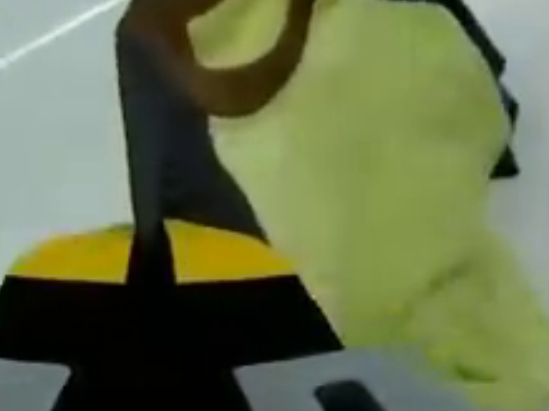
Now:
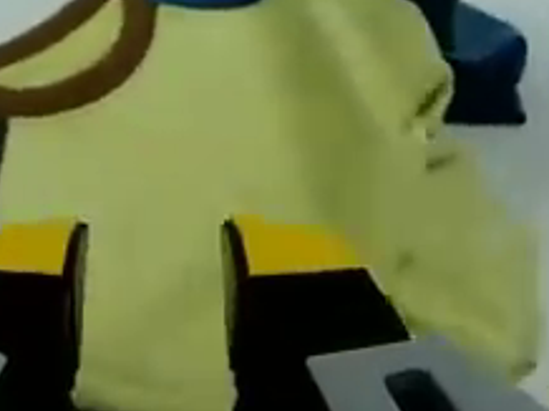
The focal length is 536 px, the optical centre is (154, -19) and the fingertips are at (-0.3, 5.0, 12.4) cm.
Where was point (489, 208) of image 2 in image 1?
[498, 257]
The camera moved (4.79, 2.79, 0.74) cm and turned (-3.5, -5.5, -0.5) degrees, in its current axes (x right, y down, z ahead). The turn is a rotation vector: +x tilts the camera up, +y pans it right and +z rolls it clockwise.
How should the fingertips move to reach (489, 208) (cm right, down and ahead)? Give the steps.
Match in image 1: (498, 257)
Lens distortion: too large to triangulate
Depth by eye ≈ 19.2 cm
Right of the camera ≈ 15.2 cm
Down from the camera ≈ 10.3 cm
Offset = (right, down, depth) − fingertips = (15.2, 10.3, 19.2) − (-0.3, 5.0, 12.4) = (15.5, 5.3, 6.8) cm
Between the fingers? no
